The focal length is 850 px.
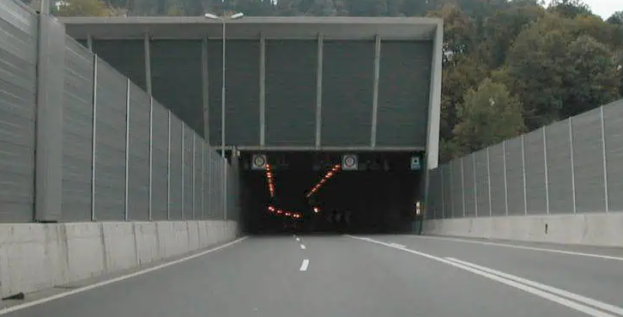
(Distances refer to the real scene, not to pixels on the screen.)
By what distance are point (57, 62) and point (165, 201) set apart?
968 cm

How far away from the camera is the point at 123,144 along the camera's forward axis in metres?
19.1

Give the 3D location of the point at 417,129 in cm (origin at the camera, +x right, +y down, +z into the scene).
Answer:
(613, -170, 4952)

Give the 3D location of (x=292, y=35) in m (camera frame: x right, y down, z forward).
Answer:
(-1.06, -6.73, 46.36)

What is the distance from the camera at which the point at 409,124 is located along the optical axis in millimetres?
49400

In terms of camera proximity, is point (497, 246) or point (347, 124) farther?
point (347, 124)

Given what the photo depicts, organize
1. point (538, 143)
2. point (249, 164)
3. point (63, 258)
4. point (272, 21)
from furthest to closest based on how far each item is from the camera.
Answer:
point (249, 164) → point (272, 21) → point (538, 143) → point (63, 258)

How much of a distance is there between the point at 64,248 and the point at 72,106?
3036 millimetres

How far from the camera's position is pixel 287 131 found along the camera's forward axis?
49246mm

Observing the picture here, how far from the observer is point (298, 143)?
4983 centimetres

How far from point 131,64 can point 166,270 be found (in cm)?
3281

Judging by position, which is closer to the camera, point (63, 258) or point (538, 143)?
point (63, 258)

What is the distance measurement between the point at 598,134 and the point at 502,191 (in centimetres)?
980

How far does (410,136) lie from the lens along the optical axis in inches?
1962

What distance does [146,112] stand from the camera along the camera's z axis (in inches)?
843

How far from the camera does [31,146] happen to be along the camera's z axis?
13.4 metres

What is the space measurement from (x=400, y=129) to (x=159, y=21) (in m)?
15.2

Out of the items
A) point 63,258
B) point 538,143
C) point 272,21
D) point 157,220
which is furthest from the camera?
point 272,21

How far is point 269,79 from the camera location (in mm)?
47612

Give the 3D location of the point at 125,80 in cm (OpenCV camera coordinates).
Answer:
(-429, -180, 1936)

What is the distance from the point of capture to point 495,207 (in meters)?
36.2

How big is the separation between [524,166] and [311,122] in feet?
59.6

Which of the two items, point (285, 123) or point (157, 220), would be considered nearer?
point (157, 220)
